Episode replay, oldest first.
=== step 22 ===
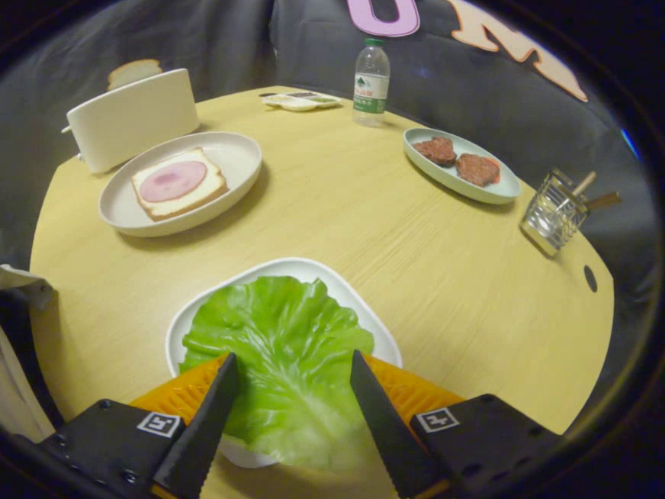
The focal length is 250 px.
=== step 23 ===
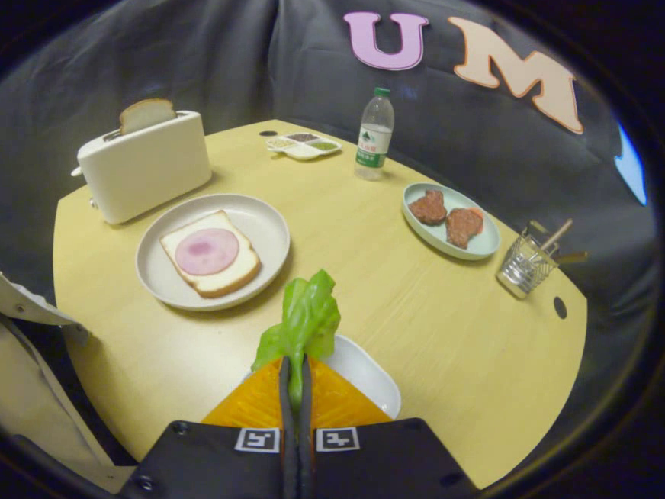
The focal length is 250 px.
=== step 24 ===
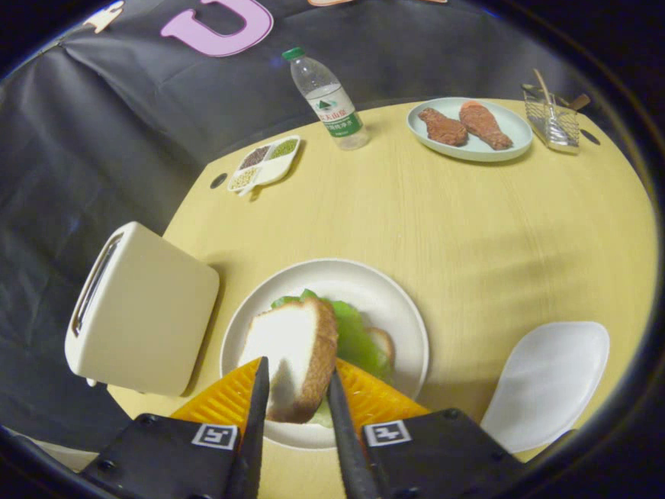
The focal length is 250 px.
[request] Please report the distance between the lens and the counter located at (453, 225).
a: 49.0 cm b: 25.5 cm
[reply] b
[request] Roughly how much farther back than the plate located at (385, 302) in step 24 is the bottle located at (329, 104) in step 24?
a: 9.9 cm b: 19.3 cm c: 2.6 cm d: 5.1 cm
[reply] a
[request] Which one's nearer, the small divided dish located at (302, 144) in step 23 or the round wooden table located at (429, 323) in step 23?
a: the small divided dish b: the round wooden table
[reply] b
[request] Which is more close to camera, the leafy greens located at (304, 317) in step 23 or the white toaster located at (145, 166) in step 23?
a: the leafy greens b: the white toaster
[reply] a
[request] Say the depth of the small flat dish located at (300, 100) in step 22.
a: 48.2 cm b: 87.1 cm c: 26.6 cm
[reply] a
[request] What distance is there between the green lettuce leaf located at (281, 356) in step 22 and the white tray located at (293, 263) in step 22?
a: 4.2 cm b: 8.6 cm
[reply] b
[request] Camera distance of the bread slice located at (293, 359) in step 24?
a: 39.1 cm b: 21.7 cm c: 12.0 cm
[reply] c
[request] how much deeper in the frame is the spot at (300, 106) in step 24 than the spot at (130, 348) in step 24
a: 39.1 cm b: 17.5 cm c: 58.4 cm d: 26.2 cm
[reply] a
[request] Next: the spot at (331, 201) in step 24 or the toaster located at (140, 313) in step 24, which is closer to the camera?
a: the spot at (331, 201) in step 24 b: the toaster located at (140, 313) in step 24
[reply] b
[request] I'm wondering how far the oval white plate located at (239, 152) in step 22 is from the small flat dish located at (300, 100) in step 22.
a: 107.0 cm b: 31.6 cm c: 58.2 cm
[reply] b
